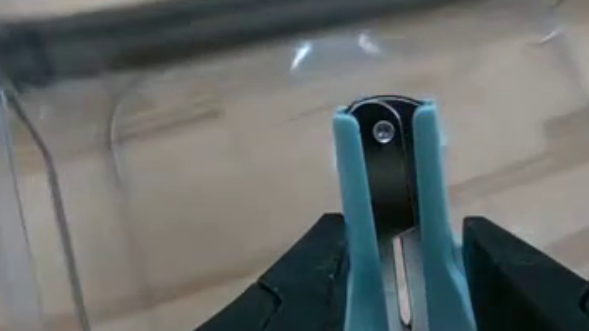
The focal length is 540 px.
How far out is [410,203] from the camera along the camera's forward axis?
10.5 centimetres

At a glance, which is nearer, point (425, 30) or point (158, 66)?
point (158, 66)

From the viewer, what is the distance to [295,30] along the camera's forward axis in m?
0.251

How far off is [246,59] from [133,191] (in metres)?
0.075

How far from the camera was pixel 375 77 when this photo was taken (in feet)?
0.834

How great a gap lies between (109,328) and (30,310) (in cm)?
2.9

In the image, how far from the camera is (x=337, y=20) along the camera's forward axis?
10.06 inches

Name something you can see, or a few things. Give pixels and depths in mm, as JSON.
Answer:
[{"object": "light blue staple remover", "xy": [389, 193], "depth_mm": 106}]

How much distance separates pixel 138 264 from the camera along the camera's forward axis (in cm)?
22.0

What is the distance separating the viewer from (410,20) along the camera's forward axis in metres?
0.264

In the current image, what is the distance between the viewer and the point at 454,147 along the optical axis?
0.251m

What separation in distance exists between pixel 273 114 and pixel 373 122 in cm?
13.8

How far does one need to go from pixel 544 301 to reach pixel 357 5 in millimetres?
209

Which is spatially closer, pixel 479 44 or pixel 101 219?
pixel 101 219

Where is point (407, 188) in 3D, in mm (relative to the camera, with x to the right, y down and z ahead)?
(22, 4, 105)

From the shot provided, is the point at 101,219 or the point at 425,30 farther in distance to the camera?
the point at 425,30

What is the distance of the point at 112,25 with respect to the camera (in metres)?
0.228

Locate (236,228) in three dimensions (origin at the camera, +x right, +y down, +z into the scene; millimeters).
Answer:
(-23, 26, 229)
